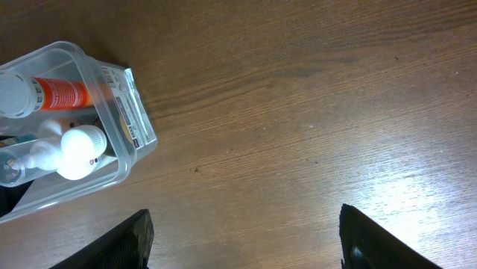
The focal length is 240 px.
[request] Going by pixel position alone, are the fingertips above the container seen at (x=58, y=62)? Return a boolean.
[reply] false
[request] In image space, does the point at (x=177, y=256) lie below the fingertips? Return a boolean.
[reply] true
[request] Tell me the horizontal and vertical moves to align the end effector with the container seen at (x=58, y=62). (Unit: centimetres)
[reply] 16.3 cm left, 3.9 cm up
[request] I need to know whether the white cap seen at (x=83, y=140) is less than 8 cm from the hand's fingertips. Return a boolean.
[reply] false
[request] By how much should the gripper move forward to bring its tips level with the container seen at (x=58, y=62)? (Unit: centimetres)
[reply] about 15.2 cm
